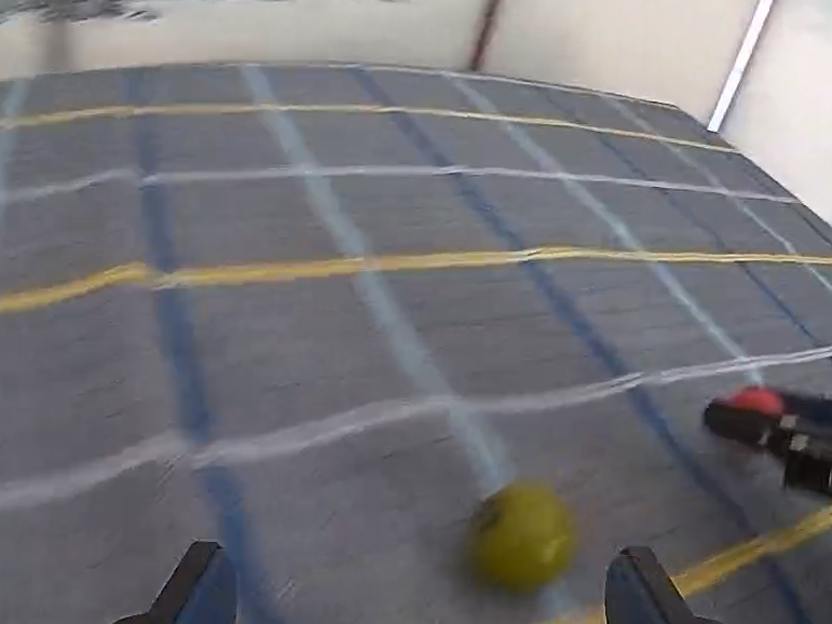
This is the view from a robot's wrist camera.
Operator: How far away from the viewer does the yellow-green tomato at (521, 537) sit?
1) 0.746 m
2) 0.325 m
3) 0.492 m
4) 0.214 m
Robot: 4
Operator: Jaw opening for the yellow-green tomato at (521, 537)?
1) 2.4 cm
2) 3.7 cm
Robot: 2
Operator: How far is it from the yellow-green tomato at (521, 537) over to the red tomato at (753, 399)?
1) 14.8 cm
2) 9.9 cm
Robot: 1
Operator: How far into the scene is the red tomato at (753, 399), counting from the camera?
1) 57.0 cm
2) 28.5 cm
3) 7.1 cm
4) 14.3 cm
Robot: 2
